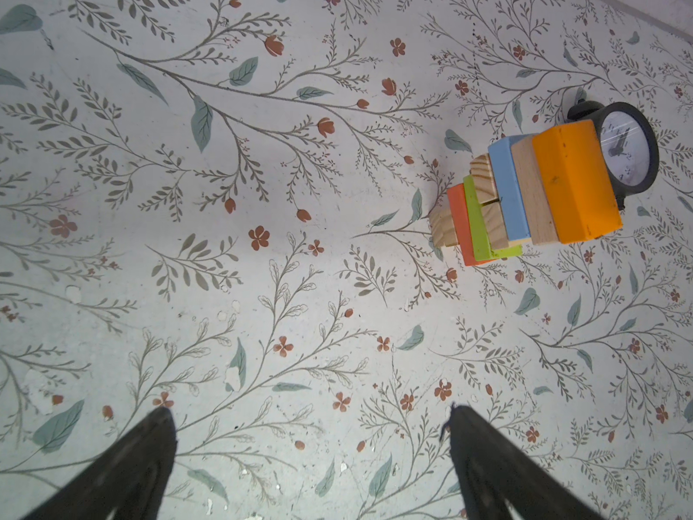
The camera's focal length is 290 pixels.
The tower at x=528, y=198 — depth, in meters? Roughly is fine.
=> around 0.19 m
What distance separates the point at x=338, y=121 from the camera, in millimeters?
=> around 251 mm
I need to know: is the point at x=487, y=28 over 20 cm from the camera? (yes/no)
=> yes
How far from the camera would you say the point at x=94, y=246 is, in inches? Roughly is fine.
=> around 7 in
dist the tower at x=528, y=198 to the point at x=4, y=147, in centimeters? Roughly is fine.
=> around 33 cm
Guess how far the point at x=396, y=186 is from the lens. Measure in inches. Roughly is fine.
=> around 10 in
